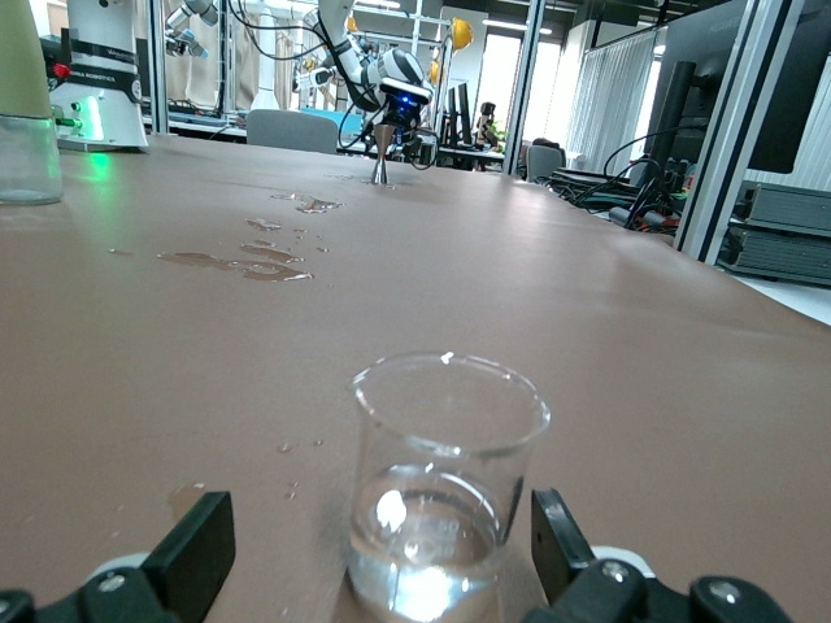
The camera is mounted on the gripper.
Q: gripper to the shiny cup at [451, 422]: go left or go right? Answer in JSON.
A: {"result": "right"}
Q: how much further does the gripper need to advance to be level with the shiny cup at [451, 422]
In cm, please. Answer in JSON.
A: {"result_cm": 6.5}
